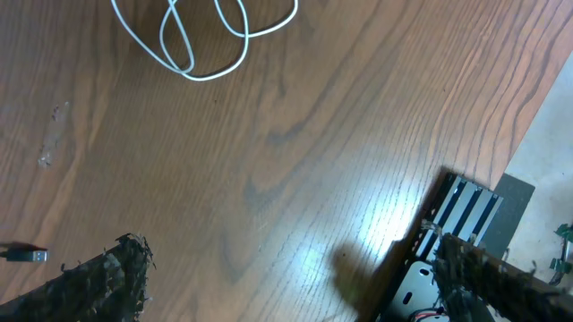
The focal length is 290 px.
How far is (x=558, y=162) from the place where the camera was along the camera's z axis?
1.435ft

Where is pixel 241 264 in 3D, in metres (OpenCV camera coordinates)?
(-0.051, 0.125, 0.347)

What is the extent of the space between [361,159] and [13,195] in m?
0.411

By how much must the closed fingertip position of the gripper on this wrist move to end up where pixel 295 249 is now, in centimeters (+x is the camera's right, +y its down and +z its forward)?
(1.5, 7.2, 25.0)

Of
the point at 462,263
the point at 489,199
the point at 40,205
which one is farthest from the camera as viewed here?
the point at 40,205

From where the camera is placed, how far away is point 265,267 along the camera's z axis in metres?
0.348

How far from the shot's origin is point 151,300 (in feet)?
1.160

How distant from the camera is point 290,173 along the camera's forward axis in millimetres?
335

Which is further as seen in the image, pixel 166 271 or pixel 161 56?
pixel 166 271

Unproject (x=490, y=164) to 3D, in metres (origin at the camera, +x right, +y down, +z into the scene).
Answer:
(0.238, 0.005, 0.332)

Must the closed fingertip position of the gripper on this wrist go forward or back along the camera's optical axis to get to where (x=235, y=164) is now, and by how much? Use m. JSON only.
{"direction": "forward", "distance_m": 0.240}

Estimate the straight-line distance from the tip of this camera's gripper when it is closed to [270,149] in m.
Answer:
0.242

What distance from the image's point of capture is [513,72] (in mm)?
320

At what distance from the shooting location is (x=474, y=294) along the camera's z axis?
0.077 m

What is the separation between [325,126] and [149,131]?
7.88 inches

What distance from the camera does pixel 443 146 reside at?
33.0 cm

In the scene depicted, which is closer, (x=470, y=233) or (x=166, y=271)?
(x=470, y=233)

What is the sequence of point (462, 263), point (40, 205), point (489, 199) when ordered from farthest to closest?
point (40, 205), point (489, 199), point (462, 263)

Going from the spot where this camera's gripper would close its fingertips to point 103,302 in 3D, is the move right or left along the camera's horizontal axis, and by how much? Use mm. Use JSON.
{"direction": "left", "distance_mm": 49}

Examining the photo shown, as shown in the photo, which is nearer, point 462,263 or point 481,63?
point 462,263

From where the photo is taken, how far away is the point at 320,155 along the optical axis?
33.2 cm

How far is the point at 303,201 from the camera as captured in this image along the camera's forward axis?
0.339m

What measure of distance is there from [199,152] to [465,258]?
0.971ft

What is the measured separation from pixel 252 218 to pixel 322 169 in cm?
10.1

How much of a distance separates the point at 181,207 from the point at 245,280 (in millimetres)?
117

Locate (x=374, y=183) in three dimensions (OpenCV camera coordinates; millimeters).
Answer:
(105, 28, 335)

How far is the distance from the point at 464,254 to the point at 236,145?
0.277 meters
